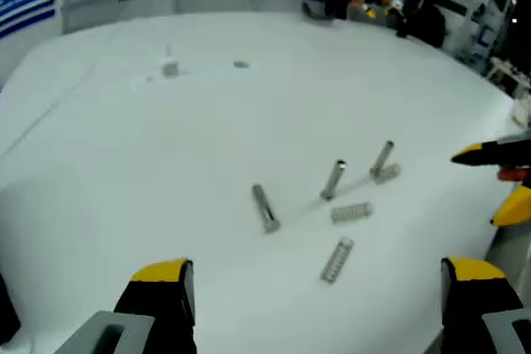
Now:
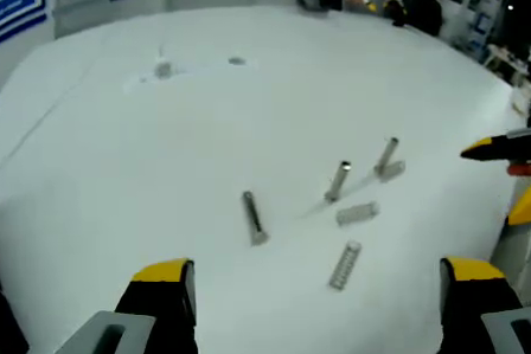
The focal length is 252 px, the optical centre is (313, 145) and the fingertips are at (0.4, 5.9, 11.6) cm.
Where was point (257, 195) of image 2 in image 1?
[265, 188]
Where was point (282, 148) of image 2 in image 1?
[282, 148]
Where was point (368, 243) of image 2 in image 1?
[361, 240]
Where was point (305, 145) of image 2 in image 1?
[304, 145]
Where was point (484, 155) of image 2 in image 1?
[474, 160]
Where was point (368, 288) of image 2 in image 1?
[360, 284]
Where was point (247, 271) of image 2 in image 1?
[247, 263]
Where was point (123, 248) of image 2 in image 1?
[127, 240]
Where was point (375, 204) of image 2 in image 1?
[369, 204]
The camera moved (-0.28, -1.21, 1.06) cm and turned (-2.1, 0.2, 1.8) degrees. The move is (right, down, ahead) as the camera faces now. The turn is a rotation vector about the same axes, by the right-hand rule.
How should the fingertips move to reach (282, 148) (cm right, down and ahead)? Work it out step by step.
Same point in image 1: (282, 148)
Lens distortion: small
With the camera's turn undone = (282, 148) rotated by (2.1, -0.2, -1.8) degrees = (281, 140)
Parallax in y = 140 - 148 = -8 px, too small to triangulate
Depth ≈ 34.7 cm
Right of the camera = (x - centre x) × depth / focal length = (282 - 313) × 34.7 / 252 = -4.3 cm
Down from the camera = (y - centre y) × depth / focal length = (148 - 145) × 34.7 / 252 = 0.4 cm
From the fingertips = (right, down, depth) - fingertips = (-4.3, 0.4, 34.7) - (0.4, 5.9, 11.6) = (-4.7, -5.5, 23.1) cm
Between the fingers? no
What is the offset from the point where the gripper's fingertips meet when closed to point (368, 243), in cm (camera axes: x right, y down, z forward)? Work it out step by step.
Same point in image 1: (361, 240)
Lens distortion: small
With the camera's turn undone = (361, 240) rotated by (2.1, -0.2, -1.8) degrees = (362, 228)
Parallax in y = 228 - 243 = -15 px
Pixels from centre = 228 - 145 = 83 px
Depth = (focal length × move down - pixels from centre × move ahead) / parallax = (252 × (-1.21) - 83 × 1.06) / (-15) = (-304.92 - 87.98) / (-15) = -392.9 / (-15) = 26.2 cm
Right of the camera ≈ 6.1 cm
Down from the camera ≈ 11.0 cm
From the fingertips = (right, down, depth) - fingertips = (6.1, 11.0, 26.2) - (0.4, 5.9, 11.6) = (5.7, 5.1, 14.6) cm
Between the fingers? no
